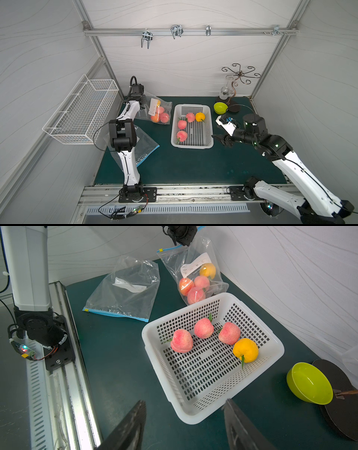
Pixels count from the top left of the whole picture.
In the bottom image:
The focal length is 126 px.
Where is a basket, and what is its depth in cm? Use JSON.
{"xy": [189, 417], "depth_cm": 26.1}
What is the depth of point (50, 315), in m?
0.336
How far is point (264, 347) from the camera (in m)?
0.405
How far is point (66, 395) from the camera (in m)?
0.356
